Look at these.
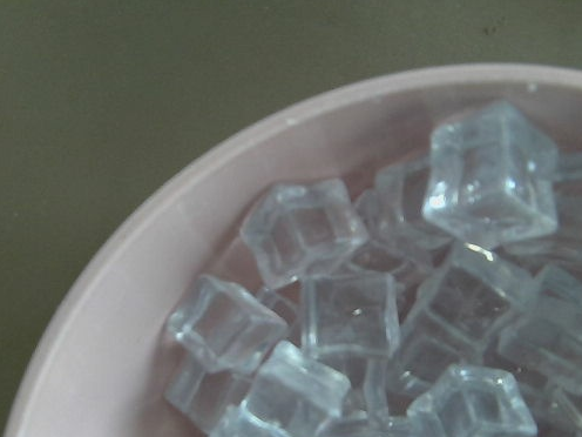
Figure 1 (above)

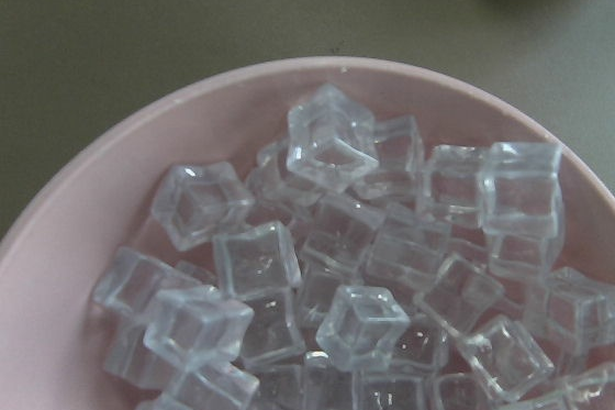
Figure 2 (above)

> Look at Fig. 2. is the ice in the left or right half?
Left
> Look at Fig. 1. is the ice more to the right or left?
Right
